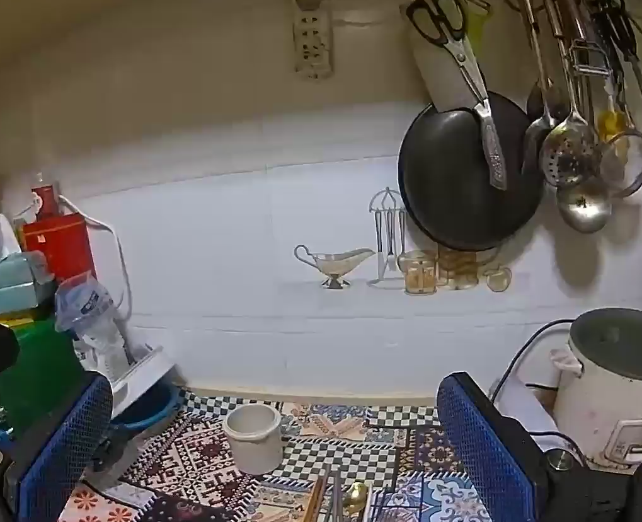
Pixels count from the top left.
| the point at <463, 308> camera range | 63.5 centimeters |
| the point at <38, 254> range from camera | 62.1 centimeters |
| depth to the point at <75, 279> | 64.7 centimeters |
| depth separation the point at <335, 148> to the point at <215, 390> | 15.4 centimeters |
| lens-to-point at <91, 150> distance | 67.5 centimeters |
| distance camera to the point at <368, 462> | 57.0 centimeters |
